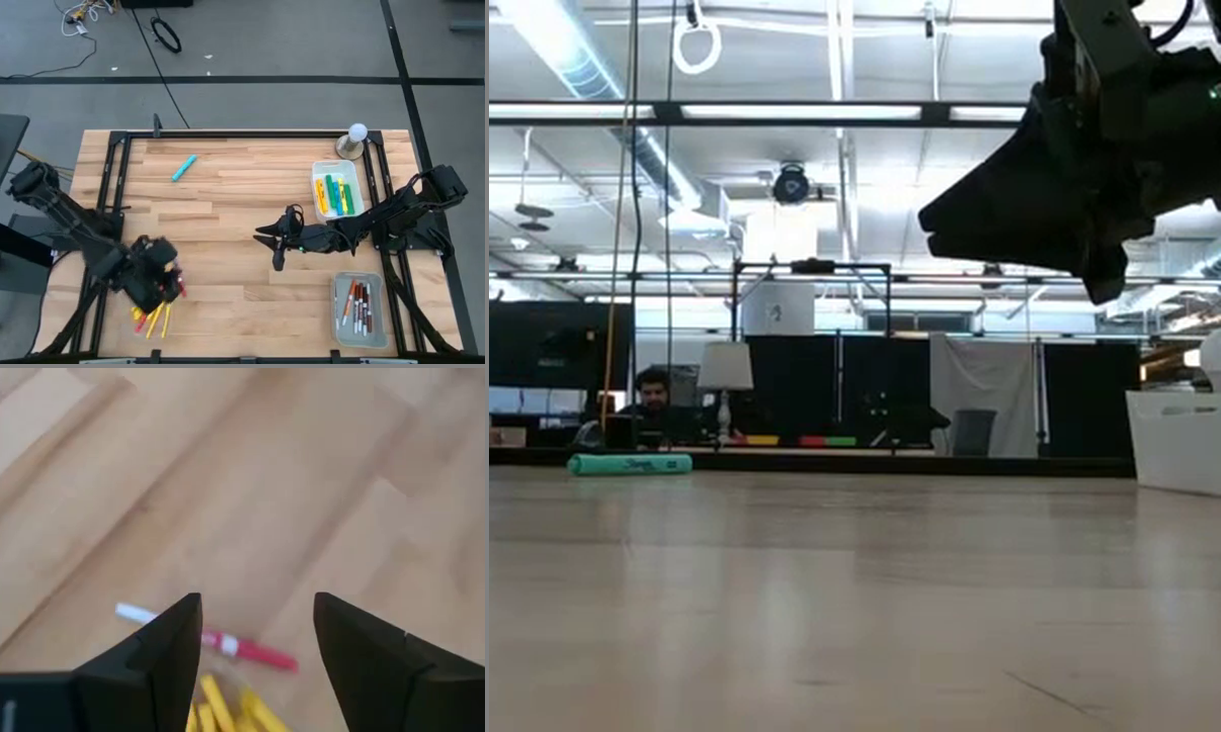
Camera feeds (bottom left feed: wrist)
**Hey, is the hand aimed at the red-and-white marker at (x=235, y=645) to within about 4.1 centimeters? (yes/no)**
no

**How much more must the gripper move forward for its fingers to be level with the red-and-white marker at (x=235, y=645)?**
10.5 centimeters

